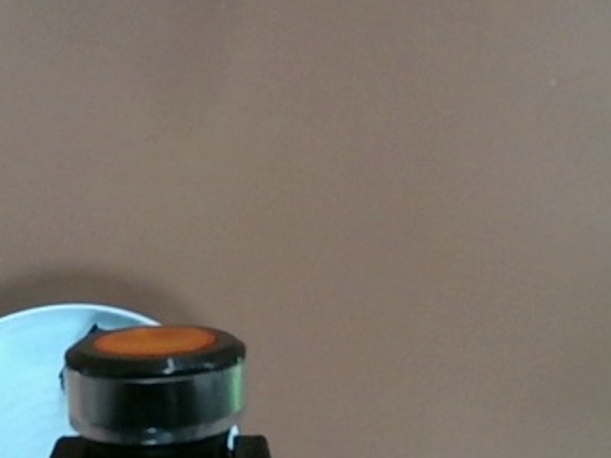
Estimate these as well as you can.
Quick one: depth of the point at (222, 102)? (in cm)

37.2

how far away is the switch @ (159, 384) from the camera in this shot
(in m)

0.130

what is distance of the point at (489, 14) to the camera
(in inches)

17.0

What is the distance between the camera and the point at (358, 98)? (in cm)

40.5

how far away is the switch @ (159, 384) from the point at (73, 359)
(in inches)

0.8

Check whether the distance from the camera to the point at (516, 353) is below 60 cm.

Yes.

